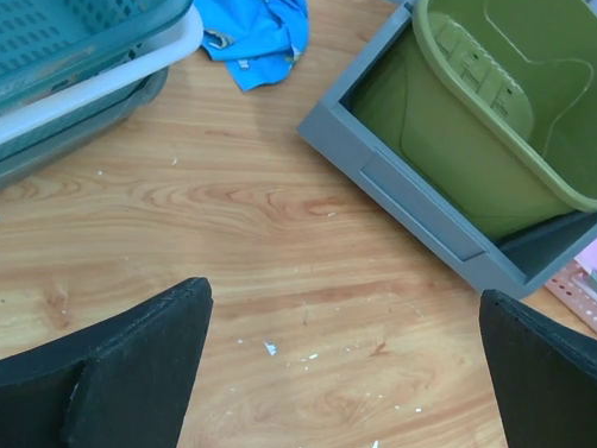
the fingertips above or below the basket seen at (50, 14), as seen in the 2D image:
below
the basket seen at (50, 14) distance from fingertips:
417 mm
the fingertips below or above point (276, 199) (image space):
below
